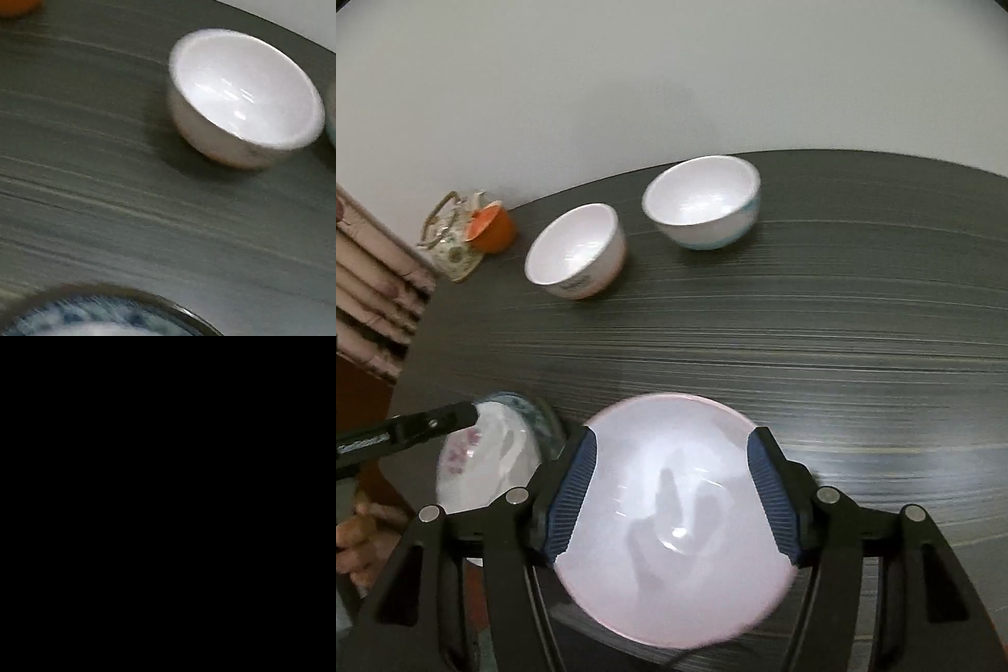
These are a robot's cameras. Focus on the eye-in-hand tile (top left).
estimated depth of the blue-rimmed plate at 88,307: 7.2 in.
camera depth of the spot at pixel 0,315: 7.2 in.
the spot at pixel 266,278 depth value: 9.1 in.
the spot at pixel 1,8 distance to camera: 11.7 in.
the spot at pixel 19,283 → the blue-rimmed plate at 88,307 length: 2.0 in.
